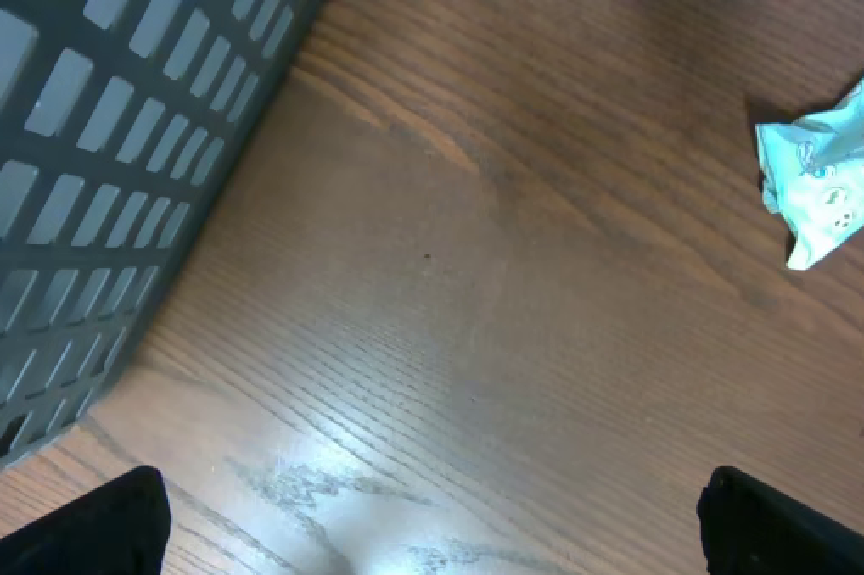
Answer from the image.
shift to point the gripper at the teal packet = 0.203 m right, 0.019 m up.
fingertip plane to the teal packet = 0.199 m.
